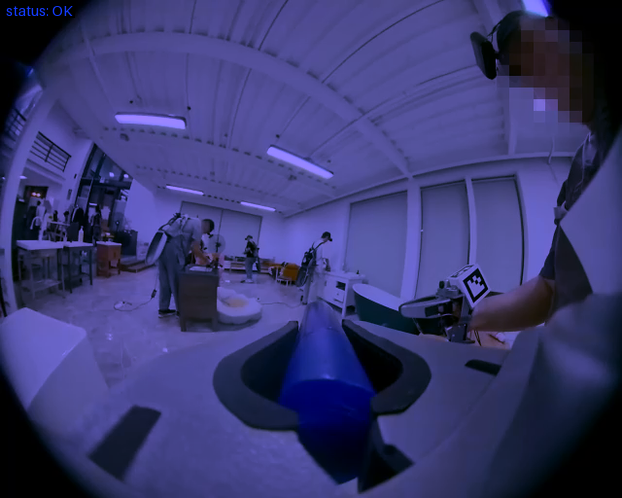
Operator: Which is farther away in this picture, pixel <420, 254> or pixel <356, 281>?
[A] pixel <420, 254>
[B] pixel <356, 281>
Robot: [B]
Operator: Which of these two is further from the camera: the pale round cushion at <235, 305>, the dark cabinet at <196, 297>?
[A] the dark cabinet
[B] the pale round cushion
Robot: [B]
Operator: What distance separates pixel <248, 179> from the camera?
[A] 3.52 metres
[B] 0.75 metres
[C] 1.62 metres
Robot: [A]
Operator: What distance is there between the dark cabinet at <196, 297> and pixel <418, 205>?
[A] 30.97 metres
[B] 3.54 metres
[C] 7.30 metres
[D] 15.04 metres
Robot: [B]
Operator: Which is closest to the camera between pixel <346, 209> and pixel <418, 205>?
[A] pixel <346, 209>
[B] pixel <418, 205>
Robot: [B]
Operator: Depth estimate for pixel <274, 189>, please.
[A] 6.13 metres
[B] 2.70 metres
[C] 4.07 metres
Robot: [C]
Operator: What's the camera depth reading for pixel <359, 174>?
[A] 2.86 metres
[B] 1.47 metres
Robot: [A]
